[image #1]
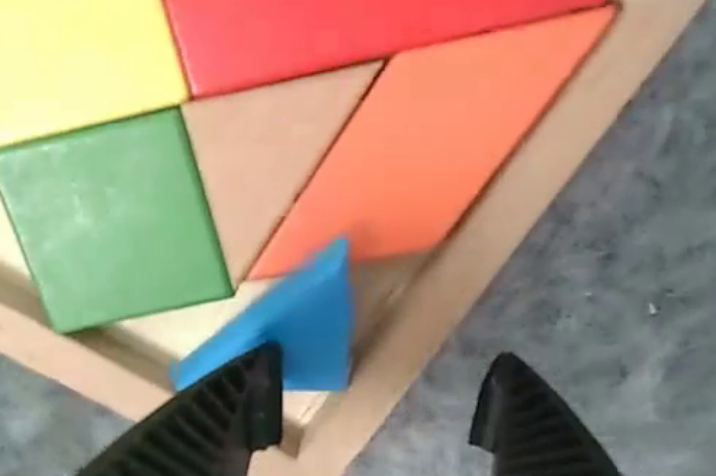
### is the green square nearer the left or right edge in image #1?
left

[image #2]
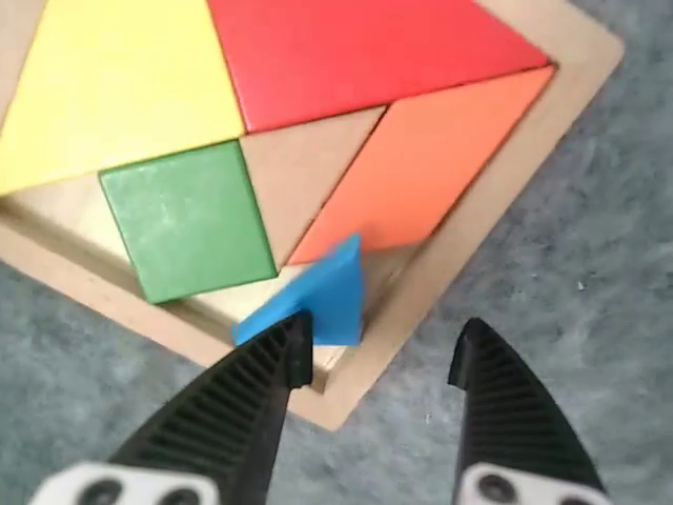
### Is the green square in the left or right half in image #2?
left

